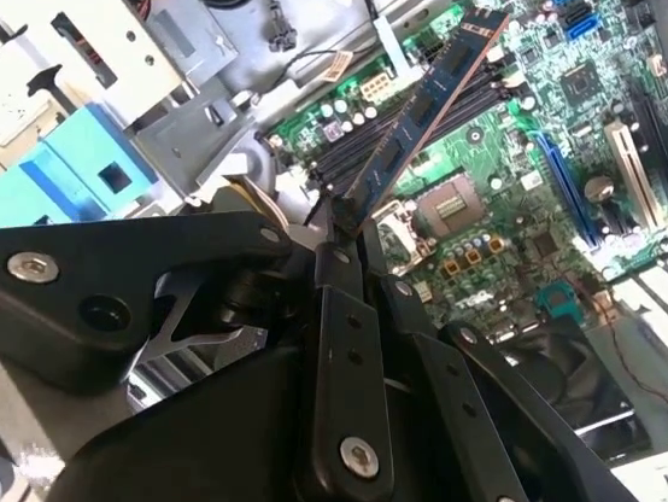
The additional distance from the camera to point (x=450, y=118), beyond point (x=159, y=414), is 25.9 cm.
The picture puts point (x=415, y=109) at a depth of 14.2 cm.
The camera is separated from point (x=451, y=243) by 37.2 cm.
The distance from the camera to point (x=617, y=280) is 37.9 cm.
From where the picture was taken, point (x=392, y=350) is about 10.3 cm away.
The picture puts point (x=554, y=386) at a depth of 30.1 cm.
